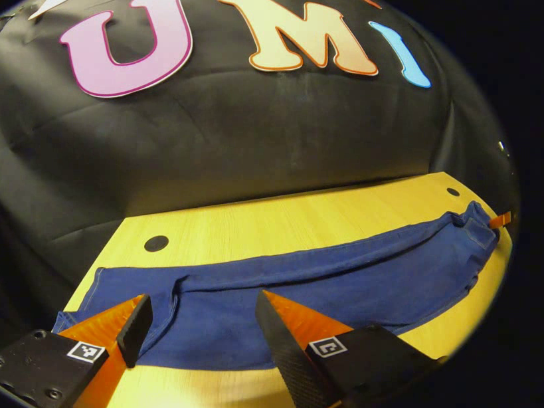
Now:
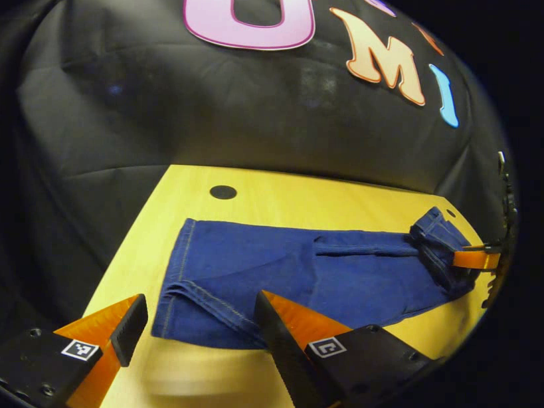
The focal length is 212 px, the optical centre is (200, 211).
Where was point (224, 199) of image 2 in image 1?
[155, 251]
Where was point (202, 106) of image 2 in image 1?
[121, 163]
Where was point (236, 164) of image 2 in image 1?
[182, 206]
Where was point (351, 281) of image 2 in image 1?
[253, 339]
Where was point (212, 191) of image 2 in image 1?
[147, 244]
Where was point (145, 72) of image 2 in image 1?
[67, 144]
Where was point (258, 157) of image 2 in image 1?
[193, 196]
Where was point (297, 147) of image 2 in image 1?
[228, 176]
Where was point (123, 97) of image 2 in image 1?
[61, 169]
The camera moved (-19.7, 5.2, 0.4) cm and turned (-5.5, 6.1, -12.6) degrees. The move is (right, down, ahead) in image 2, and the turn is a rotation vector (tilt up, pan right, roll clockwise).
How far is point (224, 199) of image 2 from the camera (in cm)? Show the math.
Match in image 1: (155, 251)
Lens distortion: too large to triangulate
Depth ≈ 40.7 cm
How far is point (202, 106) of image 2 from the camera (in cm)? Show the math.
Match in image 1: (121, 163)
Lens distortion: too large to triangulate
Depth ≈ 41.9 cm
